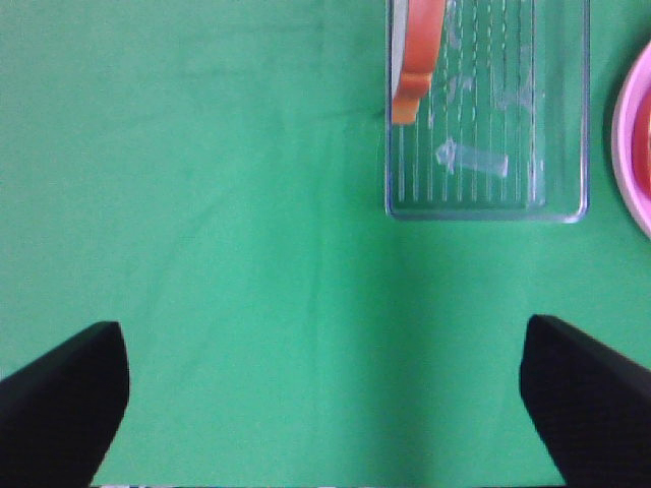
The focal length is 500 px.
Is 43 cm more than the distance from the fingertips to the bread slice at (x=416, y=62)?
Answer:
Yes
